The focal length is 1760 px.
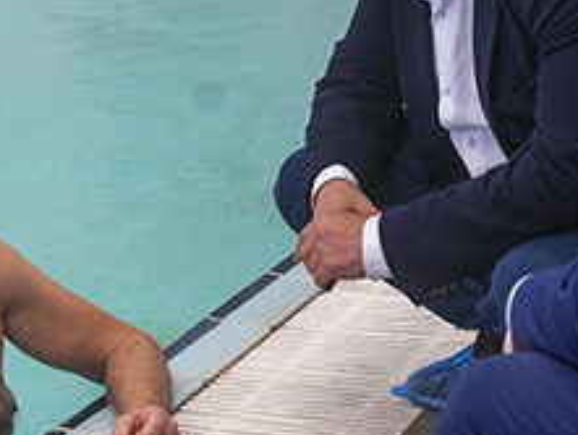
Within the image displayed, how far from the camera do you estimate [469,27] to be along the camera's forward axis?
327 centimetres

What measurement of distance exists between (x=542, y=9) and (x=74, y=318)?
1.10 metres

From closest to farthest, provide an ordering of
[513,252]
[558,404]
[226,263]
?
[558,404] < [513,252] < [226,263]

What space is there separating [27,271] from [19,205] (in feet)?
9.37

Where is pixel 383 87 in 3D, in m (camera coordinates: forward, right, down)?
(3.66, 0.19, -0.27)

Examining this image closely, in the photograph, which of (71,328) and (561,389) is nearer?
(561,389)

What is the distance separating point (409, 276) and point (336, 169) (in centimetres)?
36

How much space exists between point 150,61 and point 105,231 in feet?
7.47

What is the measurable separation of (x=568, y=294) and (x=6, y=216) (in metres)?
4.27

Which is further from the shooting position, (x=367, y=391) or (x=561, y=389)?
(x=367, y=391)

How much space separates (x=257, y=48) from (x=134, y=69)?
729 millimetres

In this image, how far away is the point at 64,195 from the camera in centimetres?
637

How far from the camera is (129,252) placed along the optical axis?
589 cm

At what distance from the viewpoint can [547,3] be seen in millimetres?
3048

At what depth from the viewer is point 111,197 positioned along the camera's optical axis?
6417mm

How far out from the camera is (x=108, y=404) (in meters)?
3.41

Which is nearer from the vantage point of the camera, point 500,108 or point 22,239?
point 500,108

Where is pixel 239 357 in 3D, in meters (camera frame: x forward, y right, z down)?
(3.67, -0.10, 0.29)

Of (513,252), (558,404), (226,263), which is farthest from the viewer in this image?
(226,263)

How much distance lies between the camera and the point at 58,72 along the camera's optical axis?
7.81 metres

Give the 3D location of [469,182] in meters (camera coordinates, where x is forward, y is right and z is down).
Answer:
(3.18, 0.32, -0.06)

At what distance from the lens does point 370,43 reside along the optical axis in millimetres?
3640

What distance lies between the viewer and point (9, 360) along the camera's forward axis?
184 inches
